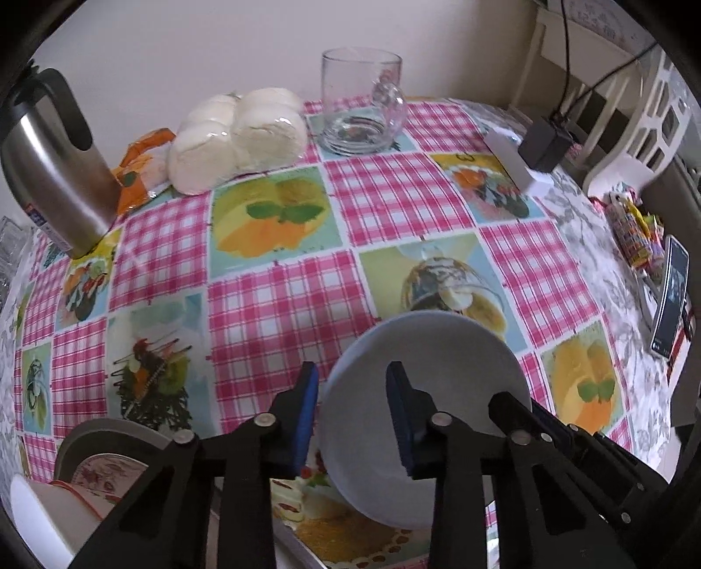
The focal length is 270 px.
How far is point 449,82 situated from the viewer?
14.02 inches

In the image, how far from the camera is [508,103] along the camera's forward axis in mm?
397

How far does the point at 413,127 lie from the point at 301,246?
0.819 feet

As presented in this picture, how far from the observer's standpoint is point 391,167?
0.262 m

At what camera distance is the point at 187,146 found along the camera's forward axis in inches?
7.30

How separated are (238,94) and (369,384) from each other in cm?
33.8

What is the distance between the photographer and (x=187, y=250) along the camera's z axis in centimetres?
21.2

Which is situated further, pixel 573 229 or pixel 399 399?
pixel 573 229

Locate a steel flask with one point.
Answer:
(57,166)

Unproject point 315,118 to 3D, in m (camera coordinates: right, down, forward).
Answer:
(-0.046, -0.251, 0.305)

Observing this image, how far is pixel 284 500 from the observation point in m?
0.139

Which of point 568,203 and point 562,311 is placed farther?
point 568,203

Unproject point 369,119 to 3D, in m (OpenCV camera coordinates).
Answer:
(0.021, -0.184, 0.227)

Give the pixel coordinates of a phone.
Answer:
[670, 298]

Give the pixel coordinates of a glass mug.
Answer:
(359, 105)

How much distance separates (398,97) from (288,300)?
0.660ft

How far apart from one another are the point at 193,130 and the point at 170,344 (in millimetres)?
198

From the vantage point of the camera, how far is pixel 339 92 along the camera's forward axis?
0.205 m

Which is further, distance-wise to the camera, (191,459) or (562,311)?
(562,311)

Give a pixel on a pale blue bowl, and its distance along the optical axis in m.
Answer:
(430, 359), 0.148 m

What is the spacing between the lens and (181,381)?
0.551 feet
